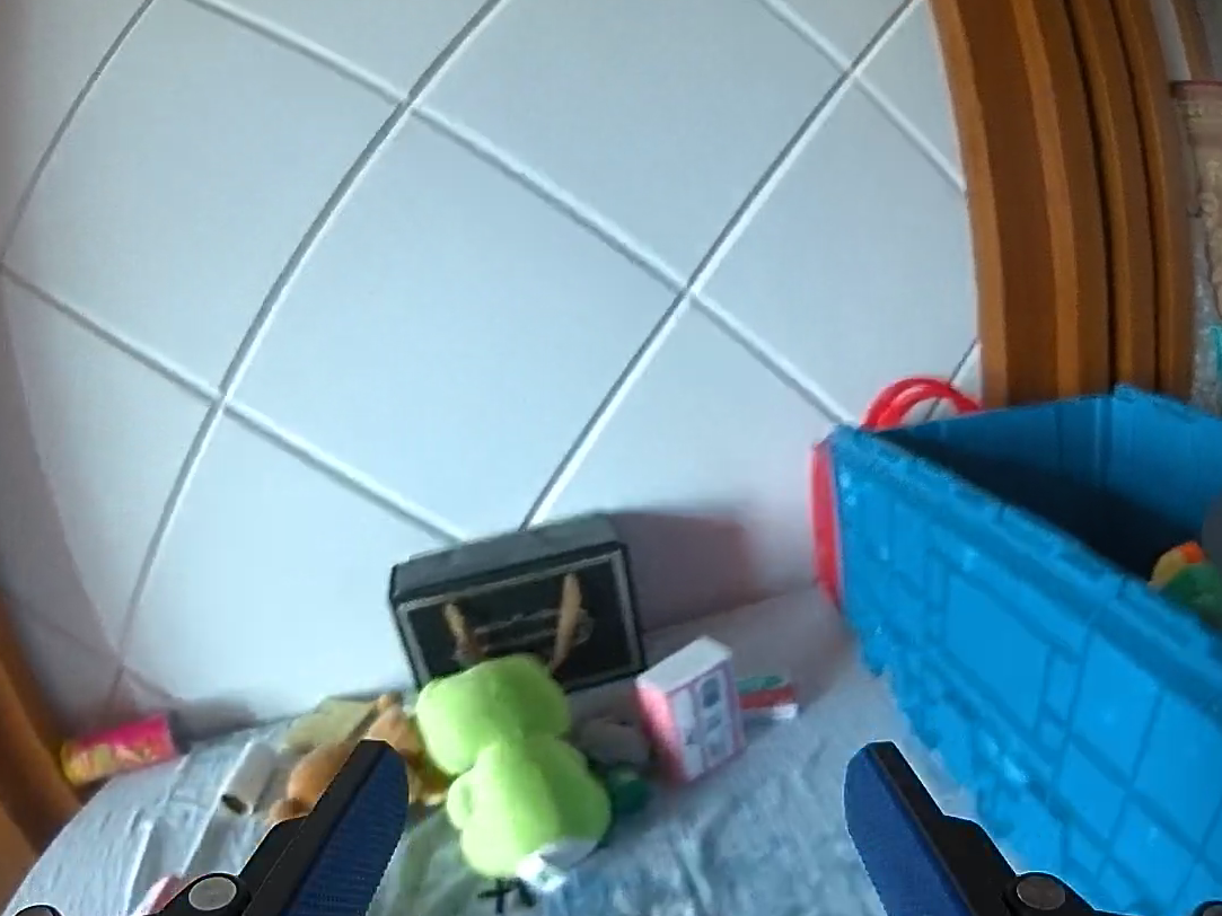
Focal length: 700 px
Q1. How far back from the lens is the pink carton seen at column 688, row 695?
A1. From where the picture was taken, the pink carton seen at column 688, row 695 is about 63 cm away.

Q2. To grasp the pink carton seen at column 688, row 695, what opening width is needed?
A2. The estimated width of the pink carton seen at column 688, row 695 is 9 cm.

